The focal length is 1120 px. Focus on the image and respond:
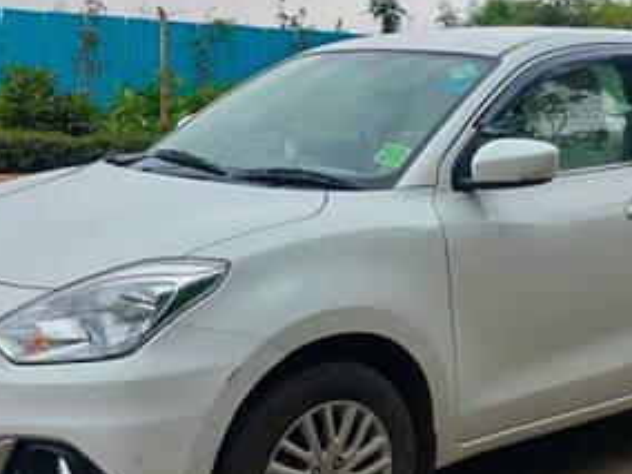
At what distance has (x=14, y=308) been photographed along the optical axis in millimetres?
2724

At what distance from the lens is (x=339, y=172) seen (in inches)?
131

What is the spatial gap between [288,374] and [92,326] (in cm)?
52

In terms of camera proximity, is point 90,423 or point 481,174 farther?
point 481,174

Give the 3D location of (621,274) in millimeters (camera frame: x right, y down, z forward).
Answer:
(1008, 125, 3674)

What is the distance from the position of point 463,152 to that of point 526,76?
17.6 inches

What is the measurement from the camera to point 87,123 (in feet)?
46.8

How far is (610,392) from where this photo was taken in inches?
147

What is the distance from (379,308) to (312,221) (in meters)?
0.29

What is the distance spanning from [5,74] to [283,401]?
1271 centimetres

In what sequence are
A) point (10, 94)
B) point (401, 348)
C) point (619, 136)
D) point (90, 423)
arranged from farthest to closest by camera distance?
1. point (10, 94)
2. point (619, 136)
3. point (401, 348)
4. point (90, 423)

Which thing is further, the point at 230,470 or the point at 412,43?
the point at 412,43

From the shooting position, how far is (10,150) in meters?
11.7

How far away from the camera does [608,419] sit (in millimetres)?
4655

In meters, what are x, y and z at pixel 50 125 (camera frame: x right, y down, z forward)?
(-3.36, -1.40, 14.11)

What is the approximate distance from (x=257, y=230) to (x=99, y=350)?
52cm

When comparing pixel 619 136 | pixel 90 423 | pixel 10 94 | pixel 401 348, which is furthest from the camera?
pixel 10 94

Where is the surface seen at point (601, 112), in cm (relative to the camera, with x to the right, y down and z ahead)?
(98, -43, 382)

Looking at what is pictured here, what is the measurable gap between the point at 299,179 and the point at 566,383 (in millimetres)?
1094

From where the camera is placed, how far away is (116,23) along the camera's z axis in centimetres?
1723

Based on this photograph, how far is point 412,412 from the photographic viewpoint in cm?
321

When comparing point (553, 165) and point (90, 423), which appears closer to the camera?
point (90, 423)

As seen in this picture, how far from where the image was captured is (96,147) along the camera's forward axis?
1261 cm
